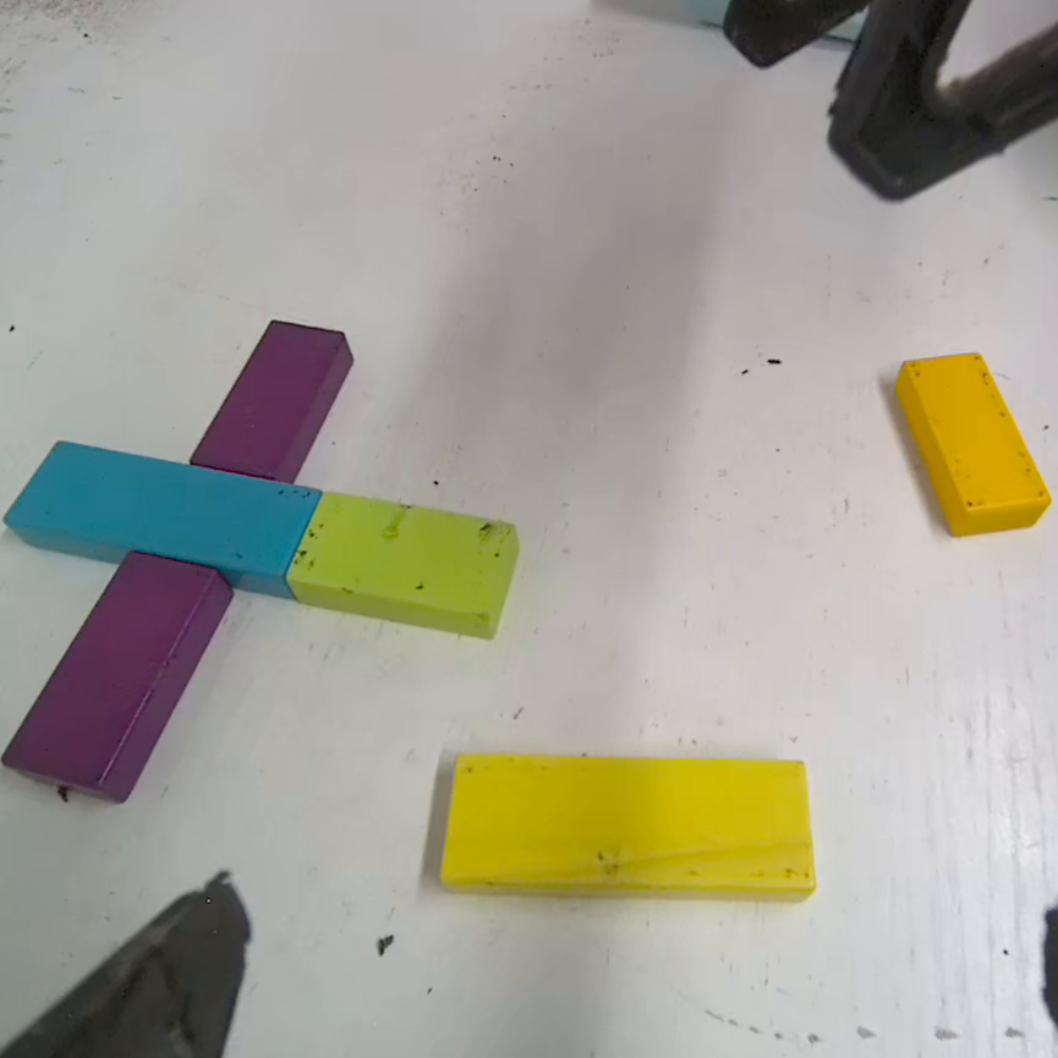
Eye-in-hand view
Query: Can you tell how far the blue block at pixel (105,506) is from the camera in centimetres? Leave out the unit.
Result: 24.8
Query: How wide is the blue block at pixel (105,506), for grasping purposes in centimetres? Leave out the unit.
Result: 2.8
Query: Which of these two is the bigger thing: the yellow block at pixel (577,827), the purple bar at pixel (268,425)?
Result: yellow block
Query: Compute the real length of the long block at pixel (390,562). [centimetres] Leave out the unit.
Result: 6.3
